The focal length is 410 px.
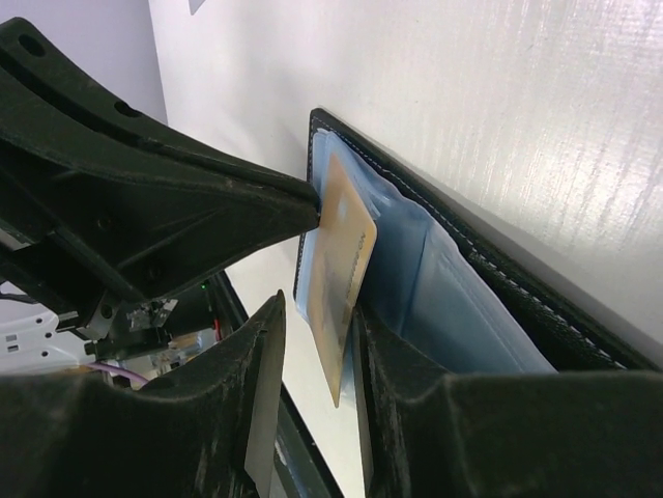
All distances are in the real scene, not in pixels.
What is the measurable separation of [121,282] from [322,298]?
3.08 inches

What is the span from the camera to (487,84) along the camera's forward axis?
0.091 metres

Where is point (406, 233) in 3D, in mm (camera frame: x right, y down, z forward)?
(21, -5, 116)

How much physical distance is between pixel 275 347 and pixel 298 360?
15.6 centimetres

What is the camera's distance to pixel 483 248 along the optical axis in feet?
0.319

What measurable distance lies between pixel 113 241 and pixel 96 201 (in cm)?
1.6

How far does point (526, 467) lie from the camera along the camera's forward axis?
0.097 ft

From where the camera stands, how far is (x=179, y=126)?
522mm

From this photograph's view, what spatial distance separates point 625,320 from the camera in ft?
0.245

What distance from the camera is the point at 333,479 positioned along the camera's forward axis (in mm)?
267

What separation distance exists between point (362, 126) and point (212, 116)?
238mm

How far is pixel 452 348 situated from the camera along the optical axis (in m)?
0.107

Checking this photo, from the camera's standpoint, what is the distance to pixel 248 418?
0.272 ft

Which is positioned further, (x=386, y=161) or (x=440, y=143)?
(x=386, y=161)

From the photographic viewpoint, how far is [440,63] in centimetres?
10.2

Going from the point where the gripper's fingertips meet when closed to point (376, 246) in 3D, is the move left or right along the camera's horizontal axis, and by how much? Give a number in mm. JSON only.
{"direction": "right", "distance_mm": 19}

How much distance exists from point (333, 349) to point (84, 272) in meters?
0.103

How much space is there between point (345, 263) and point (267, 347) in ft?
0.138

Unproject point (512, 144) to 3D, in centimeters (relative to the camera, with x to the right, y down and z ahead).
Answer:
(3.9, -2.3, 8.9)

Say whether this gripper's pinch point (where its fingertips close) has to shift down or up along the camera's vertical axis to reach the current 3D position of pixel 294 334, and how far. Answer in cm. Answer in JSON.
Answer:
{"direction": "down", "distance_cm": 3.4}

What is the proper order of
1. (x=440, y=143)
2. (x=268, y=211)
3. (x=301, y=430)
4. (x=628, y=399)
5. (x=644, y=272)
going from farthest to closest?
(x=301, y=430), (x=268, y=211), (x=440, y=143), (x=644, y=272), (x=628, y=399)

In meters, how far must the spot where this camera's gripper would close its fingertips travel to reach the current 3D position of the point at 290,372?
0.160

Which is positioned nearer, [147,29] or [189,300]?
[189,300]

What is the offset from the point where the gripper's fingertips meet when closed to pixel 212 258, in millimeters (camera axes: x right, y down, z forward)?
(-44, -17, 18)

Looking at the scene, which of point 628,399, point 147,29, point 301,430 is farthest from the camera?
point 147,29

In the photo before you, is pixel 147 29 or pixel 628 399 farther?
pixel 147 29

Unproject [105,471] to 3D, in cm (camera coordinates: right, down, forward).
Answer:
(-2.2, 2.1, 3.9)
